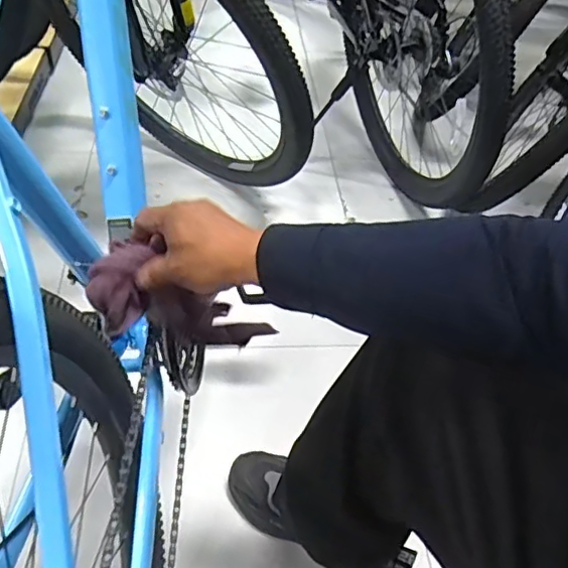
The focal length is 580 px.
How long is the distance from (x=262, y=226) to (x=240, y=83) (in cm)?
36.4

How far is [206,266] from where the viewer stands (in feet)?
1.627

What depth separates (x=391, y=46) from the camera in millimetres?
1133

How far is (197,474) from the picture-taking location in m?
0.973

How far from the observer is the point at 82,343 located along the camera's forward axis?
19.88 inches

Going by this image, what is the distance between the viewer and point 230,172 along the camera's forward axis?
132.3cm

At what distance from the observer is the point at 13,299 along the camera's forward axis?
14.18 inches

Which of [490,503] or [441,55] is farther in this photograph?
[441,55]

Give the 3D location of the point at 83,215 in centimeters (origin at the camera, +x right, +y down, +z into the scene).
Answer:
(-43.7, -15.0, 126.5)

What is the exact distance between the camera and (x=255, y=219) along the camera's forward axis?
52.78 inches

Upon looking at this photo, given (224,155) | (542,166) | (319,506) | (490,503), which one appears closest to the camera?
(490,503)

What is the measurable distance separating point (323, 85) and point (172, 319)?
128.7 cm

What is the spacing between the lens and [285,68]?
2.980 ft

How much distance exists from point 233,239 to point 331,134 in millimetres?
1074

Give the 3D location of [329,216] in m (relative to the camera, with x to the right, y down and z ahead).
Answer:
(0.110, -0.163, 1.392)

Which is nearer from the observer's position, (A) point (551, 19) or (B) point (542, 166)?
(B) point (542, 166)

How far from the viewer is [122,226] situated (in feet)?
2.243

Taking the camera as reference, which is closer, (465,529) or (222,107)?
(465,529)

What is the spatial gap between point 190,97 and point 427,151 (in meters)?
0.583

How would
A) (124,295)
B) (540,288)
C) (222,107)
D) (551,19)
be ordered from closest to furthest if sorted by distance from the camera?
1. (540,288)
2. (124,295)
3. (222,107)
4. (551,19)

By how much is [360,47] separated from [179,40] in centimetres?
37.1

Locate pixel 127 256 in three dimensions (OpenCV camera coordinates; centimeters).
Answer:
(-14.7, -2.6, 54.4)

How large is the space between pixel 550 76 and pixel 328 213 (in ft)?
1.793
